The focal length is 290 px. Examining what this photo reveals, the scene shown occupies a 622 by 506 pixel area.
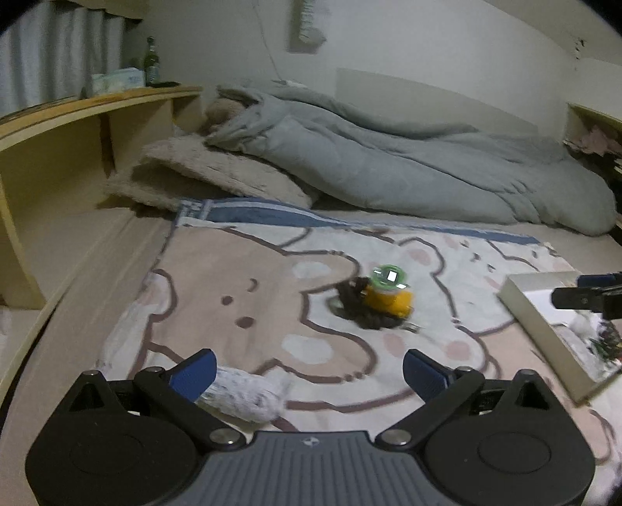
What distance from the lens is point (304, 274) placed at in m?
0.484

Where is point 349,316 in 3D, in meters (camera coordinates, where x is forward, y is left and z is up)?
(0.420, -0.058, -0.047)

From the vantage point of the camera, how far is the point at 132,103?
503 mm

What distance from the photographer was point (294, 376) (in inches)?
12.58

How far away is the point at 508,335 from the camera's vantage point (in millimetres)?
391

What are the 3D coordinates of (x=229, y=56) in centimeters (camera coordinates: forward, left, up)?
(88.6, 32.8, 93.0)

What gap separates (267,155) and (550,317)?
69.6 centimetres

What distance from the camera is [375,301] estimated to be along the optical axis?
409 mm

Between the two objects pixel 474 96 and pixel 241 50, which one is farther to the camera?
pixel 474 96

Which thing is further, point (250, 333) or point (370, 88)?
point (370, 88)

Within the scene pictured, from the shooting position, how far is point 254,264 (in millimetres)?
482

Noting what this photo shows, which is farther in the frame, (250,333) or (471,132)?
(471,132)

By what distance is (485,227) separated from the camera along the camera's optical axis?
2.398 ft

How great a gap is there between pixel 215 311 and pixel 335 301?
179 millimetres

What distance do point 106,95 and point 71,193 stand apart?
354mm

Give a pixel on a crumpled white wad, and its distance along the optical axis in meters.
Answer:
(248, 396), 0.248 meters

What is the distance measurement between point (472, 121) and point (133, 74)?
1.395 metres

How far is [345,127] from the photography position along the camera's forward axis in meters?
0.777
